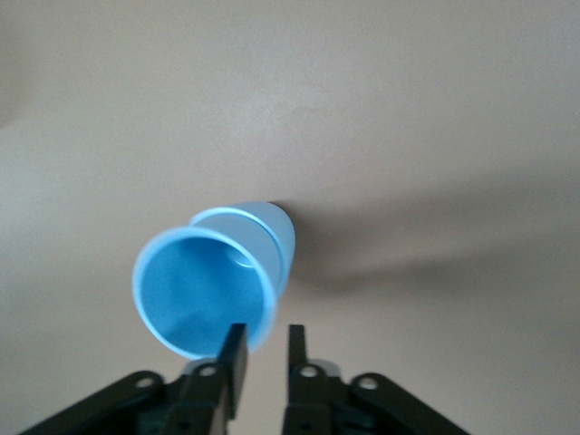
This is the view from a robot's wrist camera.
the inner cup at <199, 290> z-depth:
9.4 in
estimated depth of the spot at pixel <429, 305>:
12.8 in
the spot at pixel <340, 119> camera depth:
12.1 in
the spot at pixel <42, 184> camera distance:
14.4 in
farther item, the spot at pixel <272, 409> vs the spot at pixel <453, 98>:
The spot at pixel <272, 409>
